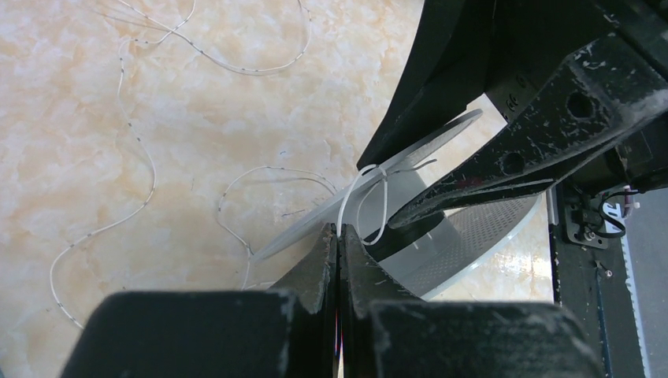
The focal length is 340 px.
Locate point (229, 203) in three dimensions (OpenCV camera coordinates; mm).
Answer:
(-107, 14, 330)

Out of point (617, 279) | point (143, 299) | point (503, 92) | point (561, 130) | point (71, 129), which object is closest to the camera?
point (143, 299)

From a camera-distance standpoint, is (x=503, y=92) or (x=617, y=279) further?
(x=617, y=279)

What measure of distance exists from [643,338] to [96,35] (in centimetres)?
72.5

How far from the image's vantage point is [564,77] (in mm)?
87

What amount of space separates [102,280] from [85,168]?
0.10 m

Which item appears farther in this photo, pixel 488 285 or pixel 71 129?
pixel 488 285

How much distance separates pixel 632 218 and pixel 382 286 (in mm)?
581

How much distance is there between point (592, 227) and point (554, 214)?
0.05 meters

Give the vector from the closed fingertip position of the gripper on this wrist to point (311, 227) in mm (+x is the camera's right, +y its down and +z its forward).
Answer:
(-16, 2, 45)

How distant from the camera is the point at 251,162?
0.35 metres

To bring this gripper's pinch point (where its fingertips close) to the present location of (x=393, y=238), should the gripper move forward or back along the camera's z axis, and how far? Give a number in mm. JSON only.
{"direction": "forward", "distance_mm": 43}

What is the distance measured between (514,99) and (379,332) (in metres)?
0.15

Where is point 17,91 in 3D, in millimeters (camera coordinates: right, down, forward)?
(-290, -88, 303)

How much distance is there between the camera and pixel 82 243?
283 mm

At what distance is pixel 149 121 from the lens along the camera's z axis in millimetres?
330

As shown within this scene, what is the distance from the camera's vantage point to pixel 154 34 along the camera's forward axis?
359 millimetres

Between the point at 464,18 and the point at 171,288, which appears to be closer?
the point at 464,18

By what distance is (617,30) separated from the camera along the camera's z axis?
8.1 centimetres

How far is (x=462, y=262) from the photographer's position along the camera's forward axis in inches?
6.35

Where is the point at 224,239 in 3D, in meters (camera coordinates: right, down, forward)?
(-0.108, 0.048, 0.318)

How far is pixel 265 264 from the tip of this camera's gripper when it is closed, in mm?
194

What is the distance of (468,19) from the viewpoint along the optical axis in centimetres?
11.5

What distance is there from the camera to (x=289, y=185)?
0.35 metres

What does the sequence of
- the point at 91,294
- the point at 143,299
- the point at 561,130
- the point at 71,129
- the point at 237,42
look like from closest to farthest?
the point at 143,299 < the point at 561,130 < the point at 91,294 < the point at 71,129 < the point at 237,42

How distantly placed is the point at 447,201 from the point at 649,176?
36.1cm

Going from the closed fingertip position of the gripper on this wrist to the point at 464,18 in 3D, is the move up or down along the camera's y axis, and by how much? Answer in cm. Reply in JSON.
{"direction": "up", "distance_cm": 7.7}
